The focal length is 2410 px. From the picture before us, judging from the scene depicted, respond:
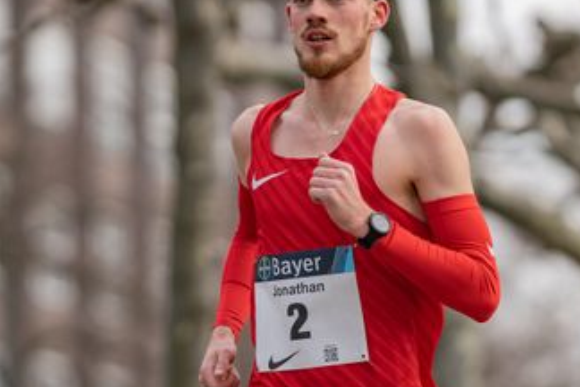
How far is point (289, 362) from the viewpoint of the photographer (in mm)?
5910

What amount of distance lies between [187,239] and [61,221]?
3237cm

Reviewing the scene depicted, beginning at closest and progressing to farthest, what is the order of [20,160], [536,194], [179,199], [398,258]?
[398,258]
[179,199]
[536,194]
[20,160]

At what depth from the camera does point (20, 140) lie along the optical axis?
145ft

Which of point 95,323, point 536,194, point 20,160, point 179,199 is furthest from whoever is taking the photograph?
point 95,323

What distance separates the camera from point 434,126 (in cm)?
582

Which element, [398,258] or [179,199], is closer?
[398,258]

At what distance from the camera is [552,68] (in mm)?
20045

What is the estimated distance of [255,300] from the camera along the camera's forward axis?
237 inches

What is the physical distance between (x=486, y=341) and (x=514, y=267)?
31.2ft

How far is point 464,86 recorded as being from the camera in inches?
628

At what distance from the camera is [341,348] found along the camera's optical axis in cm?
584

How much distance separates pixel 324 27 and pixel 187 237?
9.77m

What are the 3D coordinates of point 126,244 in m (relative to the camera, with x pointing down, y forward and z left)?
(1.31, 61.92, 4.22)

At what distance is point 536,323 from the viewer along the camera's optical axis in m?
65.1

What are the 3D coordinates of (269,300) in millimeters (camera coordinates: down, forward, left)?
(264, 5969, 51)

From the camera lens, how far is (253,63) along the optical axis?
56.6 feet

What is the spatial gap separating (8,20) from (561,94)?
1556 inches

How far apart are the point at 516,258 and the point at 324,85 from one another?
44779 mm

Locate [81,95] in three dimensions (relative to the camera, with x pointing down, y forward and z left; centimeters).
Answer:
(-245, 6044, 525)

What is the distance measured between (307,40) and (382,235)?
1.79 ft

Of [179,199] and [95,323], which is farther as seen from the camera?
[95,323]

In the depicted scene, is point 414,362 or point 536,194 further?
point 536,194
